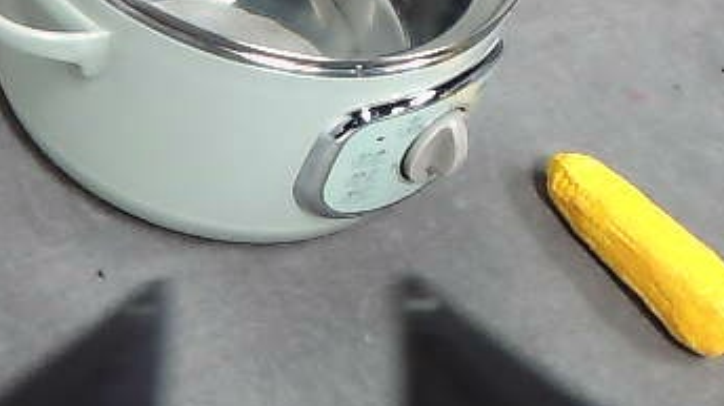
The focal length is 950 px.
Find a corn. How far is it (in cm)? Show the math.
Location: (651, 255)
Endpoints: (620, 281), (679, 222)
Size in pixels = √((679 - 620)² + (281 - 222)²) = 83 px
Real size ≈ 4.4 cm
Depth = focal length × real size / size in pixels = 950 × 4.4 / 83 = 50.4 cm
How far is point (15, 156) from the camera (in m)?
0.468
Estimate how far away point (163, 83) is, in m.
0.373
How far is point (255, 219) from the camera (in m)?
0.429
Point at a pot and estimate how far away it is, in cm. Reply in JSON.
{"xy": [203, 137], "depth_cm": 38.8}
